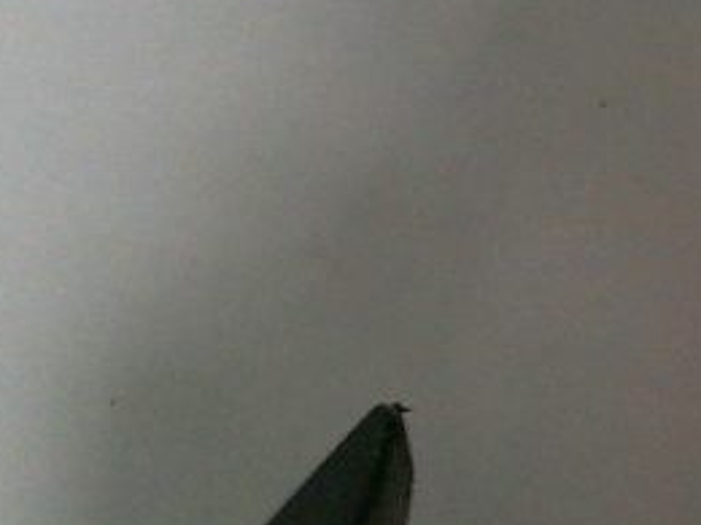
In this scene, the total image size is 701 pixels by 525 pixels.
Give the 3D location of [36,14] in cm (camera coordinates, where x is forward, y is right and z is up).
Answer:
(13.5, -3.7, 3.0)

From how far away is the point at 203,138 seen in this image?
0.129 m

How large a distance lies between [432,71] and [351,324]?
1.25 inches

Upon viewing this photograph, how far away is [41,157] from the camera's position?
0.130m

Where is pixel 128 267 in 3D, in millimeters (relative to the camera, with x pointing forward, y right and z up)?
(126, -24, 0)

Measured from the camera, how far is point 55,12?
5.31 inches

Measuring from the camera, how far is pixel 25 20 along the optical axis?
0.443ft

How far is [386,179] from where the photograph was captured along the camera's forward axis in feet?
0.411

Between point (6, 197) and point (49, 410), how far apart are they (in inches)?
0.98

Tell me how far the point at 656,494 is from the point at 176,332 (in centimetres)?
5.5

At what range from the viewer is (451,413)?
11.8 cm

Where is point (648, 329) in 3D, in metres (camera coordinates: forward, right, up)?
(0.117, 0.033, -0.008)

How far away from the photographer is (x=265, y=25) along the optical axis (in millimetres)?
132

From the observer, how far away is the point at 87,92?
0.432 ft

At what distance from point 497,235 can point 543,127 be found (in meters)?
0.014

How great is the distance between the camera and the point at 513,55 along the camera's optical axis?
0.127 meters

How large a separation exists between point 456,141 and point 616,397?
0.114 feet
